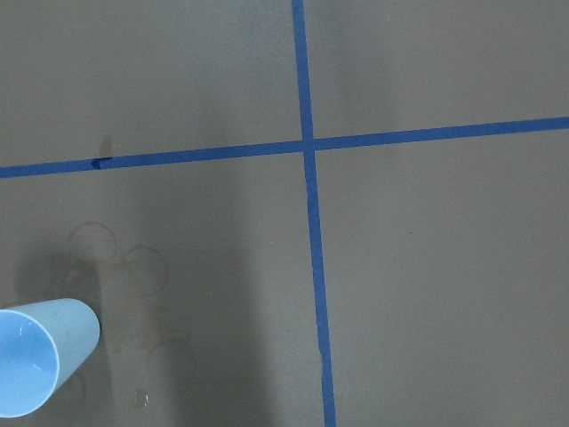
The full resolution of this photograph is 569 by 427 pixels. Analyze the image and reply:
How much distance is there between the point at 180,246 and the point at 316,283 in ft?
0.410

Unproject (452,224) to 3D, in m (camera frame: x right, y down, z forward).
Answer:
(0.146, 0.011, 0.357)

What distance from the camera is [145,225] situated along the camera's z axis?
365 millimetres

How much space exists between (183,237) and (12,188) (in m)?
0.162

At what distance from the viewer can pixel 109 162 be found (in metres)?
0.365

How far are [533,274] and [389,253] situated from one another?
4.96 inches

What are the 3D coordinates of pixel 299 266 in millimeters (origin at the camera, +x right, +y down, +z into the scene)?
(13, 48, 362)

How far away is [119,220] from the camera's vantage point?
14.41 inches

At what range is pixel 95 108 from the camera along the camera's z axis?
14.31 inches

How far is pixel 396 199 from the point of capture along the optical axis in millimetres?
358

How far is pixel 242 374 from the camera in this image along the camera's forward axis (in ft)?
1.203

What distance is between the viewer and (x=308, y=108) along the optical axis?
35.8cm

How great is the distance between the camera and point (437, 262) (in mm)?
358

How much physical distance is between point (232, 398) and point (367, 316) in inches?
5.59

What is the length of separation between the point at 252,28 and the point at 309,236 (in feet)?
0.616

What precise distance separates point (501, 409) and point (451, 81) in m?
0.291

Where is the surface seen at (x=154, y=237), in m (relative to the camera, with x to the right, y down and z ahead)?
(-0.116, 0.022, 0.365)

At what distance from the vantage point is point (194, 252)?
14.35 inches
